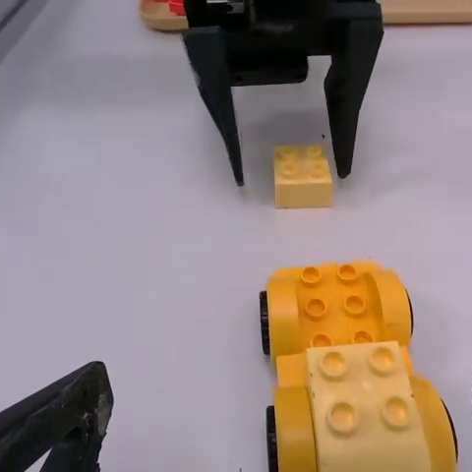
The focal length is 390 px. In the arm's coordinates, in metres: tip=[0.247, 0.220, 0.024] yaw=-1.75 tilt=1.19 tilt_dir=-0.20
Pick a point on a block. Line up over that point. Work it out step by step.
Block: at (302, 167)
Spot straight below the gripper: (291, 421)
Offset right in the picture ≈ 0.007 m
Offset up in the picture ≈ 0.140 m
Picture right, in the arm's axes = (cos(yaw), sin(yaw)) = (cos(-1.75), sin(-1.75)) = (-0.178, -0.984)
Picture up, in the arm's axes = (-sin(yaw), cos(yaw)) = (0.984, -0.178)
Move = offset right × picture right + offset up × picture up = 0.007 × (-0.178, -0.984) + 0.140 × (0.984, -0.178) = (0.137, -0.032) m
Target = tip + move = (0.247, 0.220) + (0.137, -0.032) = (0.384, 0.188) m
Length of the move = √(0.137² + (-0.032)²) = 0.141 m
Lined up before moving (within 0.02 m)? 0.141 ≥ 0.02, so no
